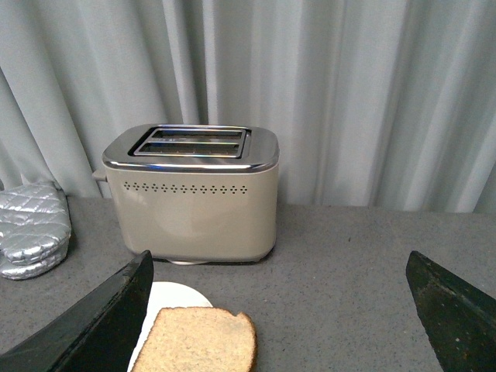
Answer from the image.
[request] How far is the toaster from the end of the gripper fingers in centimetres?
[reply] 32.1 cm.
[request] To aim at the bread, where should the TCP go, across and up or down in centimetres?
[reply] Left: 7.6 cm and down: 25.8 cm.
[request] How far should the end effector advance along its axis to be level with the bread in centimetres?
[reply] 14.5 cm.
